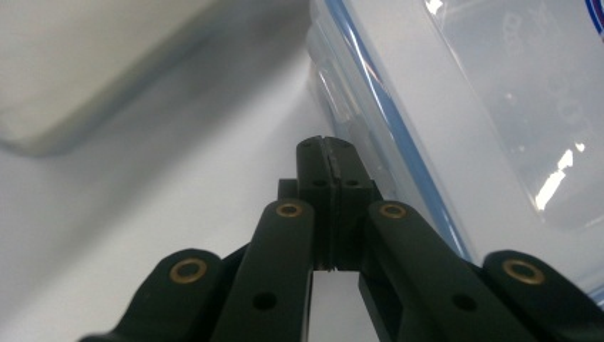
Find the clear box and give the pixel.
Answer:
(457, 107)

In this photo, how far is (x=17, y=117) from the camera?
126mm

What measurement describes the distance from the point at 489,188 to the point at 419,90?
0.062 m

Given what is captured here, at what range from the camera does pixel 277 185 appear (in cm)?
14.4

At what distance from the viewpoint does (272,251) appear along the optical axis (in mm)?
65

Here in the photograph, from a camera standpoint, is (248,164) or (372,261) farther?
(248,164)

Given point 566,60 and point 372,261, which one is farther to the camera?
point 566,60

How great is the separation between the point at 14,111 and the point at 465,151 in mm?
206

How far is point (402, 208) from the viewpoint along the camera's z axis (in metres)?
0.081

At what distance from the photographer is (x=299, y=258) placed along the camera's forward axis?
0.207 ft

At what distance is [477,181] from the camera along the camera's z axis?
0.158m

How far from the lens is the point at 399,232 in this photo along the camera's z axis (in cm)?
7.1

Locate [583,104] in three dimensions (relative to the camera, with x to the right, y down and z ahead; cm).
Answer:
(15.1, -3.6, 16.5)

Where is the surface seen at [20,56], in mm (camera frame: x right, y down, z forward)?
(-119, -49, 130)

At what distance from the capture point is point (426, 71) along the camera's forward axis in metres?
0.164

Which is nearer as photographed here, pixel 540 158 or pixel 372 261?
pixel 372 261

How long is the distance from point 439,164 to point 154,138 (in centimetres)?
14.1

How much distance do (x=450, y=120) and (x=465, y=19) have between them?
58mm
